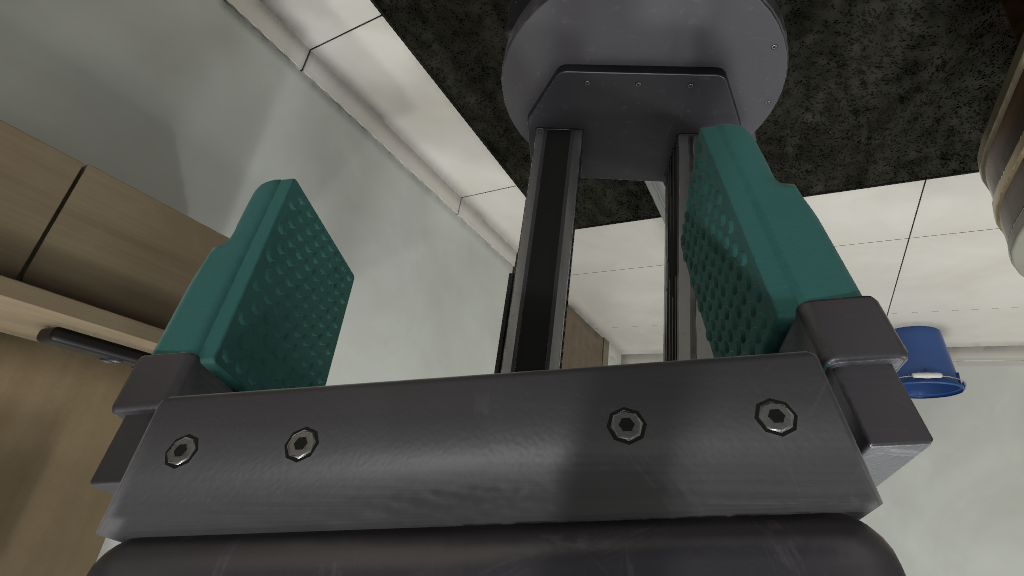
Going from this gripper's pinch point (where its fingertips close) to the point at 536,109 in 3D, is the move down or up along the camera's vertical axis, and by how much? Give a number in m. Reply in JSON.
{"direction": "up", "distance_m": 0.279}

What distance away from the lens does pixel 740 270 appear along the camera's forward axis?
3.60 inches

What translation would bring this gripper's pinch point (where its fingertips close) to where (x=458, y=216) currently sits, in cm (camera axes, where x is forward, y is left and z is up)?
(142.8, 16.5, 20.5)

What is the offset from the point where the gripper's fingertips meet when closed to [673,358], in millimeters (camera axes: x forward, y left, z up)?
(582, -235, -121)

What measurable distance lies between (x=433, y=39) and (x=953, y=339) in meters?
2.347

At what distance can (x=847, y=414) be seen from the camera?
68 millimetres

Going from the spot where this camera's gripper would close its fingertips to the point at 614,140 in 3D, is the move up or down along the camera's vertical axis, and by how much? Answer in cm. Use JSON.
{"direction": "up", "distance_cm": 24.0}

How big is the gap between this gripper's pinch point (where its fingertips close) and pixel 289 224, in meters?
0.051

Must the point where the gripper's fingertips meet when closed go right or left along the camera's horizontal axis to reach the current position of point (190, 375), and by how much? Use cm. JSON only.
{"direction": "left", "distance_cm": 5.3}

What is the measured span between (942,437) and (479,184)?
2.134 m

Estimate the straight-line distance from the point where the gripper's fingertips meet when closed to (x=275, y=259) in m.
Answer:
0.055

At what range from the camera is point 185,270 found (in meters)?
0.612

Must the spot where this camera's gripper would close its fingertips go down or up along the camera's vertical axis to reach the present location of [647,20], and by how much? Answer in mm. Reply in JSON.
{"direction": "up", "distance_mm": 344}

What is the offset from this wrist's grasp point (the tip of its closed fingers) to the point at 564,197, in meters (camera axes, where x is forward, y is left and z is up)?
(0.673, -0.088, 0.127)

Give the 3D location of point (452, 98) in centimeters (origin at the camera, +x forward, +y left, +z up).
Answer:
(117.6, 14.1, 45.0)

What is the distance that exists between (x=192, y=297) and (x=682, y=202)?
30.34 inches

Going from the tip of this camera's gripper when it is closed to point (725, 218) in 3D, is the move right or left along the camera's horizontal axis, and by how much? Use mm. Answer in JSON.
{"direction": "right", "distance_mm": 45}

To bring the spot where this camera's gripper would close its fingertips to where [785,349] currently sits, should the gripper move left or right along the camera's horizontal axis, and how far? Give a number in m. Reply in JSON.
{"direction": "right", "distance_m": 0.048}

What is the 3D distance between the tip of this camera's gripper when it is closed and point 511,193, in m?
1.408

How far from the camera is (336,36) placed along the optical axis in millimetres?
1064
